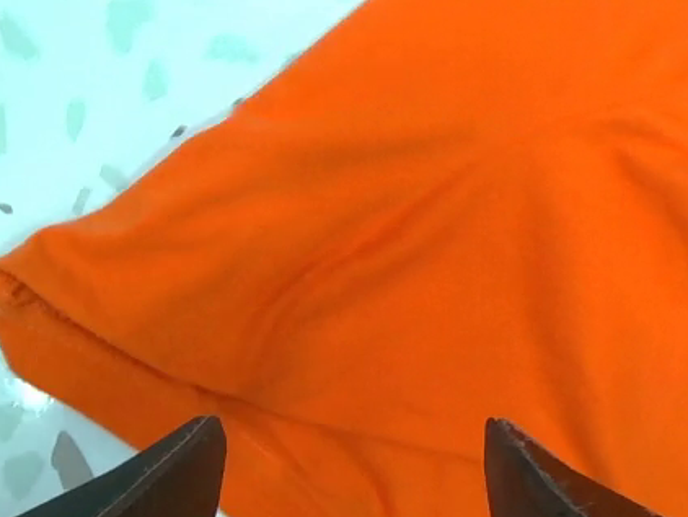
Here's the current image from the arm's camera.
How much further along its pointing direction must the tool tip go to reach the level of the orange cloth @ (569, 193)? 130 millimetres
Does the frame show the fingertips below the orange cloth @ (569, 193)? yes
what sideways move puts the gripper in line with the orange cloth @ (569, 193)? right: 83 millimetres
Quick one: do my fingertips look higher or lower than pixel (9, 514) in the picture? higher
